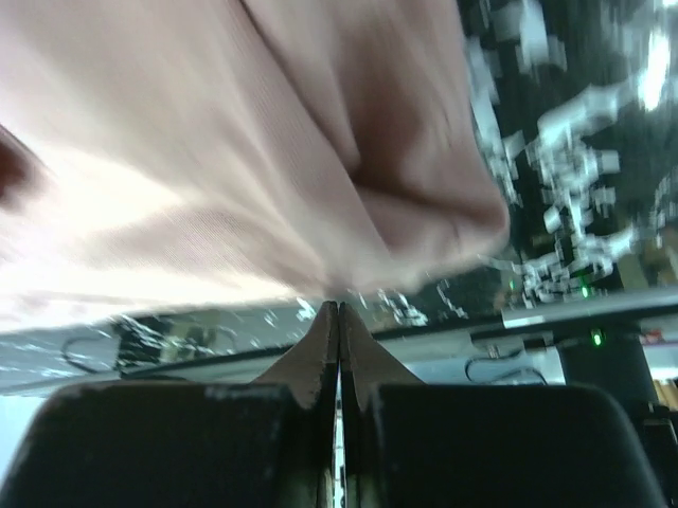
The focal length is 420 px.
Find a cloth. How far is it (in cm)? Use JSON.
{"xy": [238, 152], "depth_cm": 9.2}
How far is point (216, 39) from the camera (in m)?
0.07
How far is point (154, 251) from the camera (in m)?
0.14
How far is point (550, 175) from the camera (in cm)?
15.2
